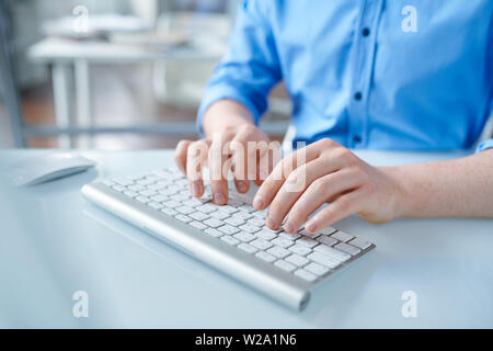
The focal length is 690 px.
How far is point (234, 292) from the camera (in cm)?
57.2
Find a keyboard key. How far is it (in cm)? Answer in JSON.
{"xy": [323, 260], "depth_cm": 59.1}
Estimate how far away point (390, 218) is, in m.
0.686
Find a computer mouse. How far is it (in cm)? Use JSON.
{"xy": [48, 168], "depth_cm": 76.8}
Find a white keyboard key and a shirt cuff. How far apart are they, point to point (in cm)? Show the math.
White keyboard key: pixel (332, 252), depth ~ 60.7 cm
Shirt cuff: pixel (220, 95), depth ~ 96.5 cm
Difference in the image plane ~ 21.2 cm
Depth difference = 96.5 - 60.7 = 35.8 cm
Straight-line distance = sqrt(difference in the image plane**2 + depth difference**2) = sqrt(21.2**2 + 35.8**2) = 41.6 cm
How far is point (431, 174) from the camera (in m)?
0.718
